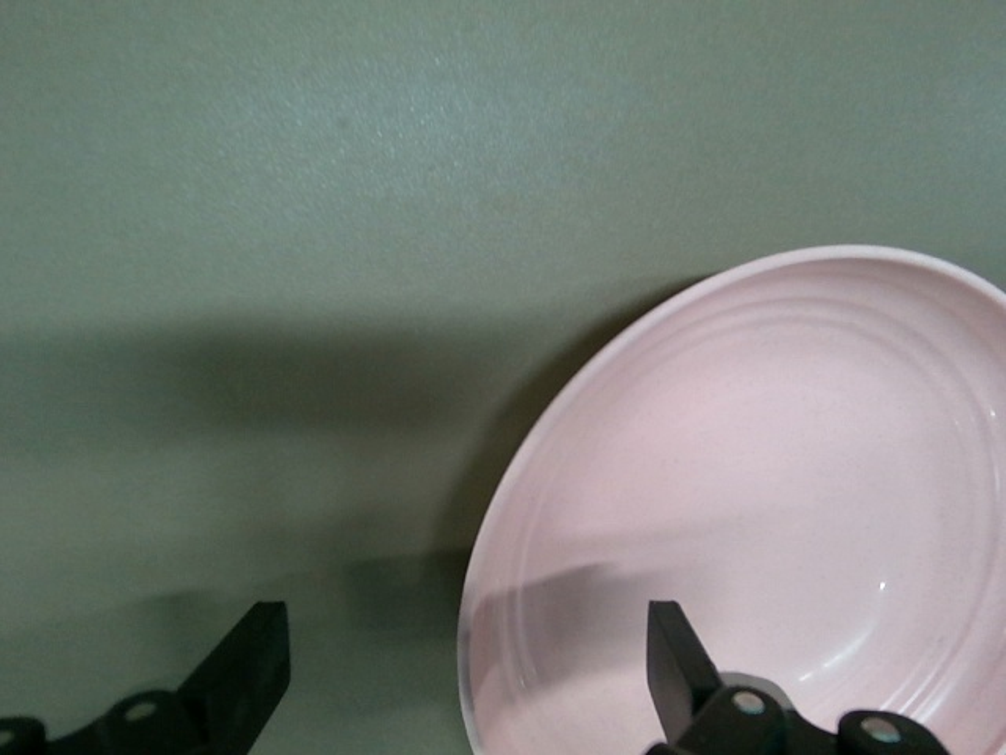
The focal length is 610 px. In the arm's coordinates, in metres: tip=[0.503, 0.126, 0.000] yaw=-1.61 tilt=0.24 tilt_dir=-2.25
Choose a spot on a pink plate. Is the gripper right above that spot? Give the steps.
Pink plate: at (774, 460)
Where the gripper would land: (469, 614)
Offset right in the picture ≈ 0.094 m
Offset up in the picture ≈ 0.033 m
Picture right, in the arm's axes = (cos(yaw), sin(yaw)) = (cos(-1.61), sin(-1.61)) = (-0.039, -0.999)
Picture up, in the arm's axes = (-sin(yaw), cos(yaw)) = (0.999, -0.039)
Move = offset right × picture right + offset up × picture up = 0.094 × (-0.039, -0.999) + 0.033 × (0.999, -0.039) = (0.029, -0.095) m
Goal = tip + move = (0.503, 0.126) + (0.029, -0.095) = (0.532, 0.031) m
Distance to move = √(0.029² + (-0.095)²) = 0.099 m
Lined up (within 0.02 m)? 0.099 ≥ 0.02, so no
